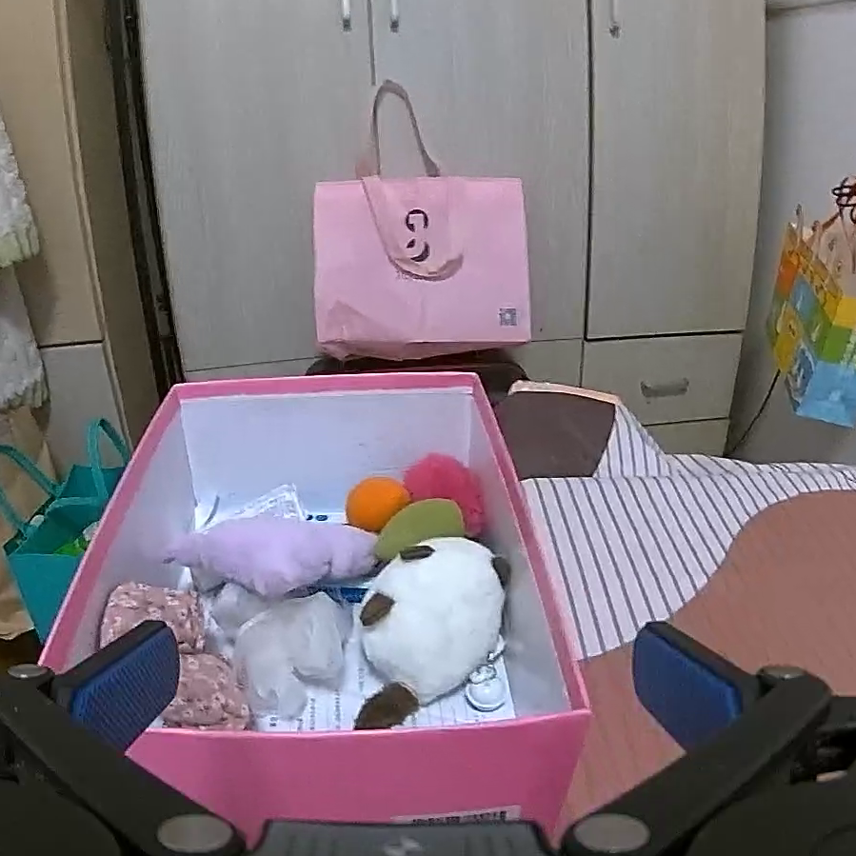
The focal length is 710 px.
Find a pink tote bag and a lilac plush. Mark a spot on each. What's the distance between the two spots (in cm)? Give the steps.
Pink tote bag: pixel (419, 263), depth ≈ 101.0 cm
Lilac plush: pixel (266, 555), depth ≈ 35.5 cm
Difference in the image plane ≈ 35.2 cm
Depth difference = 101.0 - 35.5 = 65.5 cm
Distance = √(difference in the image plane² + depth difference²) = √(35.2² + 65.5²) = 74.4 cm
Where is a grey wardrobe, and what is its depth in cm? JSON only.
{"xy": [572, 30], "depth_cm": 95.4}
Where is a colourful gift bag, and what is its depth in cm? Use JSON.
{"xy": [831, 328], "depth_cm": 79.9}
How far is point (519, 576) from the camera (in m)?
0.331
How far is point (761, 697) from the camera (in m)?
0.088
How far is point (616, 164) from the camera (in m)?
1.074
